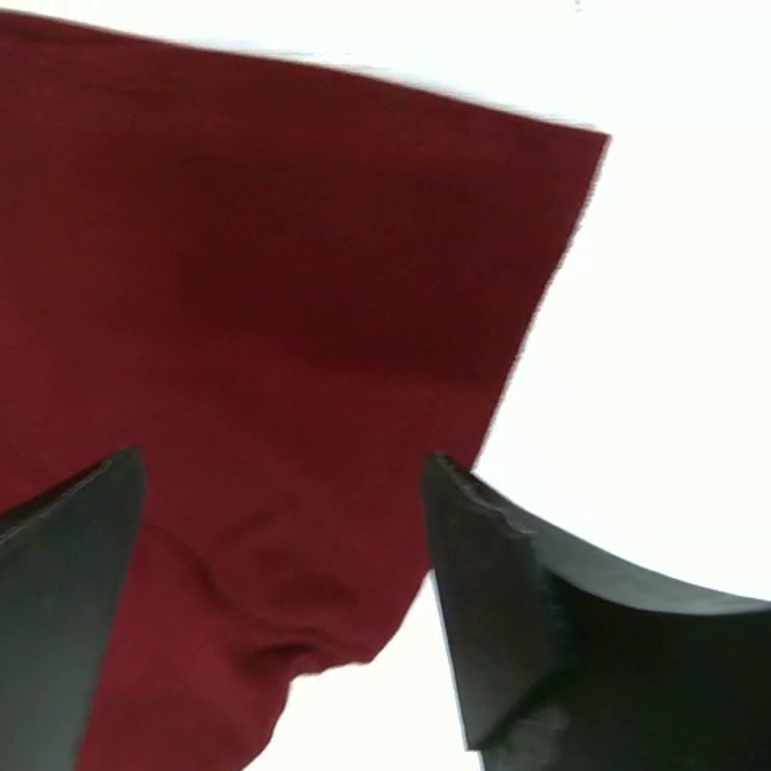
**Distance from the end of the fingers to the maroon cloth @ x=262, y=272, please.**
5.0 cm

